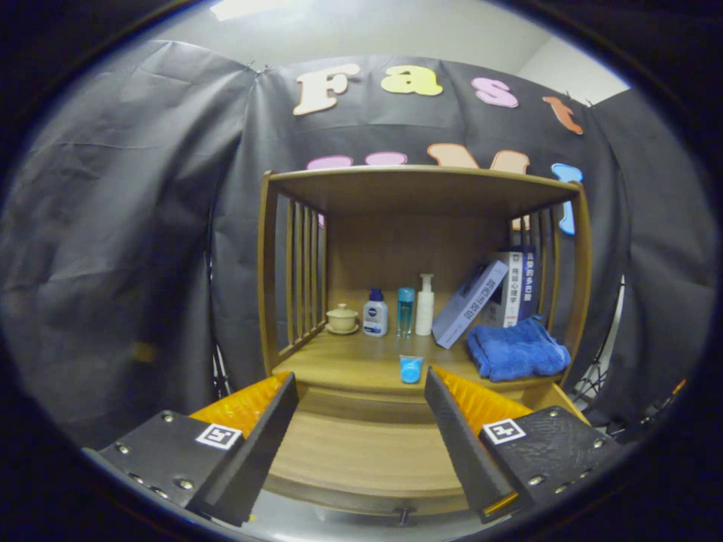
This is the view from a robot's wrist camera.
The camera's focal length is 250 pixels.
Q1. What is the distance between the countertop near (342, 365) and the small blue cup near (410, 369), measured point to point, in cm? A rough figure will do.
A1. It's about 14 centimeters.

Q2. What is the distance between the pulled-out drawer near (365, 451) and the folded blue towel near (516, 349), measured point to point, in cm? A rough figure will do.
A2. It's about 32 centimeters.

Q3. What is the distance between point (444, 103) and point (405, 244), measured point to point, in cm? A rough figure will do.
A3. It's about 67 centimeters.

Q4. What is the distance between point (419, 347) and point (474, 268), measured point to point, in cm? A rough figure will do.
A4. It's about 31 centimeters.

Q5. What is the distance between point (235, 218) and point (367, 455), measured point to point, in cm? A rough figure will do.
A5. It's about 80 centimeters.

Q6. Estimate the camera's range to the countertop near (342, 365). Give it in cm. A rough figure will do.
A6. Somewhere near 43 centimeters.

